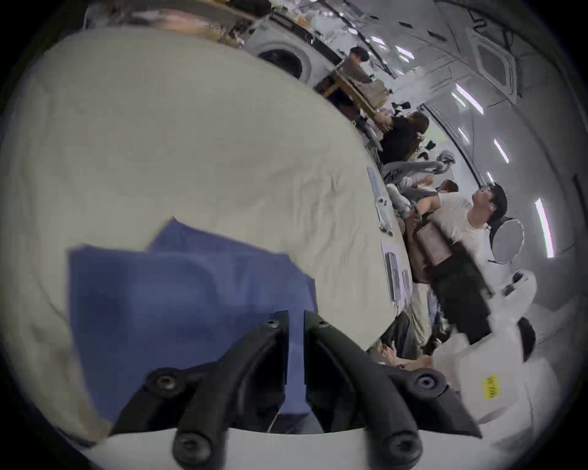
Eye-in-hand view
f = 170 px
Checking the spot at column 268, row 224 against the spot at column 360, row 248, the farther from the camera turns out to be the spot at column 360, row 248.
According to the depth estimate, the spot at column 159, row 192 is 11.5 cm from the camera.
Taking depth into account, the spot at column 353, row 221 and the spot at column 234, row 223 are 27.2 cm apart.
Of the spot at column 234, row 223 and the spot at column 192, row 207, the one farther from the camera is the spot at column 234, row 223.
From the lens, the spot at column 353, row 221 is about 36.1 cm away.
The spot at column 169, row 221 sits 11.8 cm from the camera.
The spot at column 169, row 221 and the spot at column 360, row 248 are 33.2 cm apart.
